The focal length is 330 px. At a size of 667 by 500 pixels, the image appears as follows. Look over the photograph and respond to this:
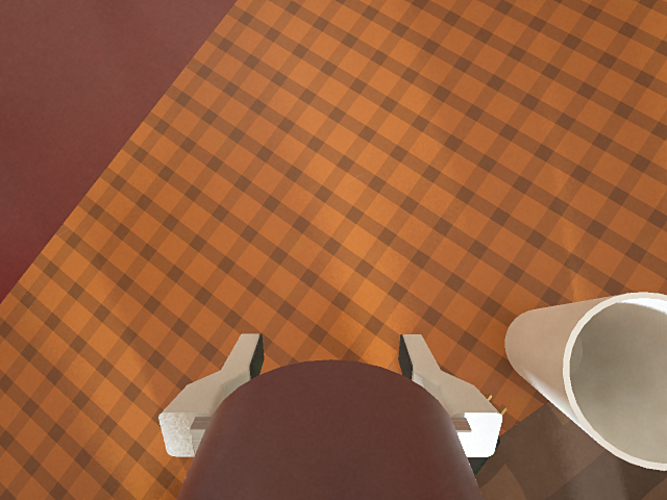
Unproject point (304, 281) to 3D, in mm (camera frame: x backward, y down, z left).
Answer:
(-275, 27, 24)

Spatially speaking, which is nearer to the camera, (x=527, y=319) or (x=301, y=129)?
(x=527, y=319)

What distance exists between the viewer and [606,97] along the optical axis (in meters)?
0.273

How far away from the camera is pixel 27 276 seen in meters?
0.298

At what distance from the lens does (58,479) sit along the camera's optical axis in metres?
0.271

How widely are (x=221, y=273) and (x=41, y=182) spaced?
1180 millimetres

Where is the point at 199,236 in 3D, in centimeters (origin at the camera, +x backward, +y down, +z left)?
(-28.9, -1.1, 11.8)

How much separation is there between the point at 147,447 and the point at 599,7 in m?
0.532

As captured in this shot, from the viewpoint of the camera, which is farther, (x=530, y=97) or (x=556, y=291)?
(x=530, y=97)

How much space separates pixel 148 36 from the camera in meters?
1.102

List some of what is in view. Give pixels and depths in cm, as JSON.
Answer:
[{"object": "cup", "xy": [601, 369], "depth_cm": 22.5}]

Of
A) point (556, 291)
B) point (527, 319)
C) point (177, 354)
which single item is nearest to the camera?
point (527, 319)

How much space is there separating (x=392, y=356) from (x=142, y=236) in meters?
0.240

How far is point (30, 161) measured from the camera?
3.537 ft

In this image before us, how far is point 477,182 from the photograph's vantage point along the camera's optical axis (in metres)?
0.273

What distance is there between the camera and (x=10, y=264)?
40.72 inches

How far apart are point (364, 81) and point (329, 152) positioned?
7.2 cm

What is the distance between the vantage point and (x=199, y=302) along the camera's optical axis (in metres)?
0.281
